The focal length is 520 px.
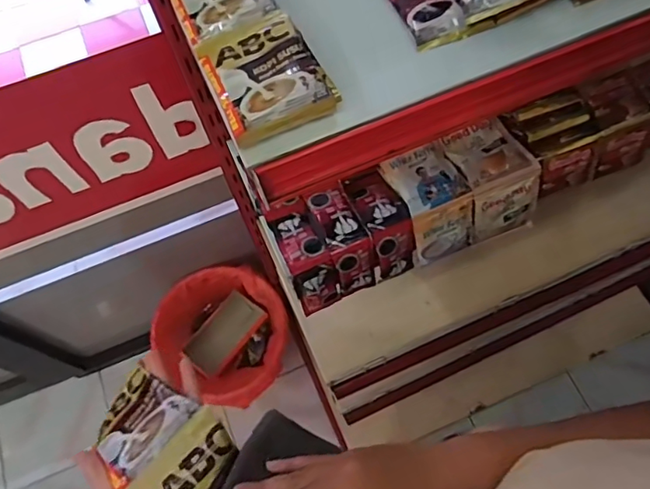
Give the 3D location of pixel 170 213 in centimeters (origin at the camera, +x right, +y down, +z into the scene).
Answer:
(-34.8, -6.9, 117.9)

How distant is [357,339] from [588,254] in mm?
673

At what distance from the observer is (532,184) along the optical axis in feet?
2.170

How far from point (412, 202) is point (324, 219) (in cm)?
10.9

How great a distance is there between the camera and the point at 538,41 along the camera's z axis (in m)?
0.487

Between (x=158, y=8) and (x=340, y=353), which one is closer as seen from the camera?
(x=158, y=8)

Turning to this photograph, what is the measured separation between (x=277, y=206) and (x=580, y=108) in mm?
409

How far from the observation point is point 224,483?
387 mm

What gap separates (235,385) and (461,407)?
1.887 feet

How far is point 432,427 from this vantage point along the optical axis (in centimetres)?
132.2

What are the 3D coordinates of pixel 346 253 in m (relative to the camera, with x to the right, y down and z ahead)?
(0.026, 0.011, 0.625)

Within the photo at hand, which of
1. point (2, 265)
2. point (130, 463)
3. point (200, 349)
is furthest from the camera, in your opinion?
point (200, 349)

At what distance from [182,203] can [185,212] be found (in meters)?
0.033

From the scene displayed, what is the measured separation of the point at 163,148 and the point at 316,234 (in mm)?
370

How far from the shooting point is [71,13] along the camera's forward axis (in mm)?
2244

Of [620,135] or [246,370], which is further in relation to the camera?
[246,370]

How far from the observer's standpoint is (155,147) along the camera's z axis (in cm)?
85.6

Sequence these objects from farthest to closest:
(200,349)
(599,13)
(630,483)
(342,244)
(200,349) > (342,244) > (599,13) > (630,483)

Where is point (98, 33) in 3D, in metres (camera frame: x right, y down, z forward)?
(-0.913, -0.851, 2.110)

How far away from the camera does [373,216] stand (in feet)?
2.092

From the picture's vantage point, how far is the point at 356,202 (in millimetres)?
654

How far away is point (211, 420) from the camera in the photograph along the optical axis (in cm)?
41.1
